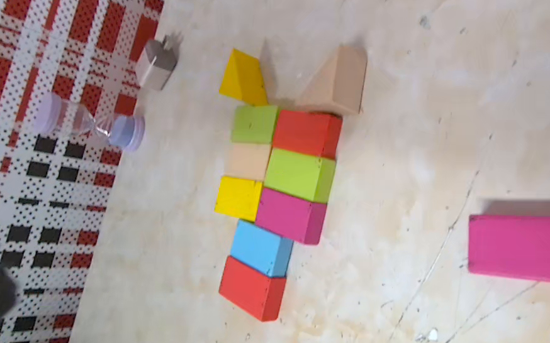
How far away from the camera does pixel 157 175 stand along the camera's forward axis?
1.741 feet

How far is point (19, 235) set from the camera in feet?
2.14

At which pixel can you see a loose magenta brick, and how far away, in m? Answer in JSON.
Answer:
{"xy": [533, 249], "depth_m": 0.180}

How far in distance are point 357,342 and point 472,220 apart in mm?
112

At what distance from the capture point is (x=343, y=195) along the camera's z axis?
301 mm

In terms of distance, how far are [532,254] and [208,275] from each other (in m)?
0.30

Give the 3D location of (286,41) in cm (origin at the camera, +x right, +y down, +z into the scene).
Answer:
(1.3, -11.1, 38.7)

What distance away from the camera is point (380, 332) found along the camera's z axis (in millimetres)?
259

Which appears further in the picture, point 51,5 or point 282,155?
point 51,5

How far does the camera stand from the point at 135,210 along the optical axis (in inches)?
21.86

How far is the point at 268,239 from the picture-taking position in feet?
1.10

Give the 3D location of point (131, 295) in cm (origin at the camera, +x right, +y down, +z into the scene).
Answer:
(-14.4, 12.3, 51.8)

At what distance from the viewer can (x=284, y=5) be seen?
39.9 cm

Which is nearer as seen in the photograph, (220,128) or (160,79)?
(220,128)

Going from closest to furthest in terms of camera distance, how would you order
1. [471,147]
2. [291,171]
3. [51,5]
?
[471,147] → [291,171] → [51,5]

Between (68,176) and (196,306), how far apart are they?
343mm

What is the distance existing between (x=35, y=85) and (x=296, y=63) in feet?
1.35

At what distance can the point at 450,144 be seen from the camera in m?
0.24
